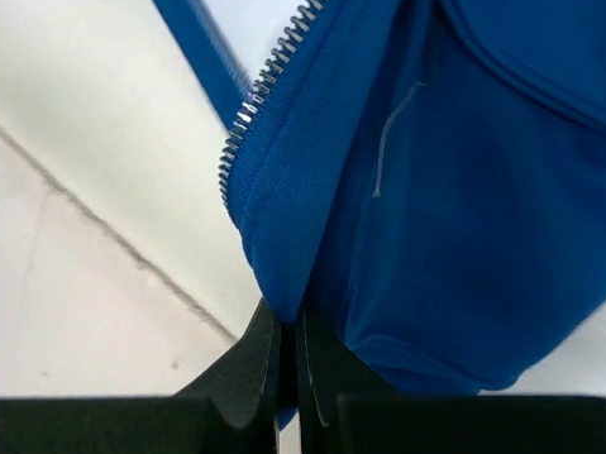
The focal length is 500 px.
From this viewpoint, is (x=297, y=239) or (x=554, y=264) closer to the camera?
(x=297, y=239)

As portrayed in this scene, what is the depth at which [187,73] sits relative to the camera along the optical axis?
292 mm

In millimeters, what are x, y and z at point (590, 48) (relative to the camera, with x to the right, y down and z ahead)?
(96, -60, 167)

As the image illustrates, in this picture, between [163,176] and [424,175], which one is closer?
[424,175]

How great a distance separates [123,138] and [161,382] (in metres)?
0.16

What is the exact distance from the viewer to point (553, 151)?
17.6 centimetres

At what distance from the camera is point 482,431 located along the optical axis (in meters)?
0.03

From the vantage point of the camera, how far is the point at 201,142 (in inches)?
11.47

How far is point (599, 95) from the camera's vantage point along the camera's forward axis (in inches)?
6.64

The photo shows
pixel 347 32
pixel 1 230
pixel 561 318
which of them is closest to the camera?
pixel 347 32

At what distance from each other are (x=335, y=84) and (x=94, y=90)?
28.0 cm

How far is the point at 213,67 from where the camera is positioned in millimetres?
273

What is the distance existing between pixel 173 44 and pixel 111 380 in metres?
0.23

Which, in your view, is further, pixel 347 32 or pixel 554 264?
pixel 554 264

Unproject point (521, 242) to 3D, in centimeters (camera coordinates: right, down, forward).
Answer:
(8.1, 0.6, 18.3)

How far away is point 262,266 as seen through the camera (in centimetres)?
11.5

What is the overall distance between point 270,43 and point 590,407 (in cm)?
25.2

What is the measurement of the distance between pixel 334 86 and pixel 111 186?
0.882 feet

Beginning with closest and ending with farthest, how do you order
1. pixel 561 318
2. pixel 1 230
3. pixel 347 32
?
1. pixel 347 32
2. pixel 561 318
3. pixel 1 230

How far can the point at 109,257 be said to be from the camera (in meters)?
0.34

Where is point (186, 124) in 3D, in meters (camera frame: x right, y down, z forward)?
(-0.069, -0.061, 0.296)

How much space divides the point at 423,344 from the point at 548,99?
97mm

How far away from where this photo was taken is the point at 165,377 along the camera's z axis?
323 mm
